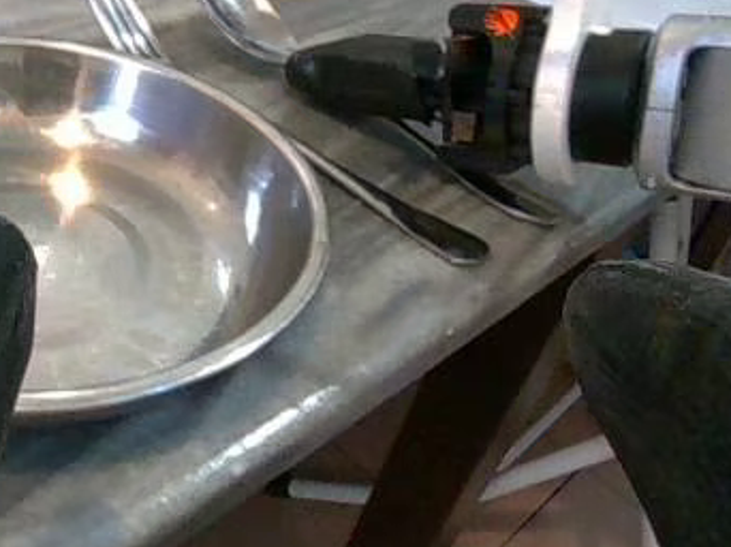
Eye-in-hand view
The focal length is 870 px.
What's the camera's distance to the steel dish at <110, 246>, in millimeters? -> 247 mm
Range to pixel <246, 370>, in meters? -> 0.231 m
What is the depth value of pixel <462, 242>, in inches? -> 12.0 in
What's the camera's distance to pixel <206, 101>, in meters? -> 0.271 m
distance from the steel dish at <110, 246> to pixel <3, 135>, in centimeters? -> 5.6 cm
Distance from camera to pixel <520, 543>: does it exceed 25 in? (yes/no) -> yes
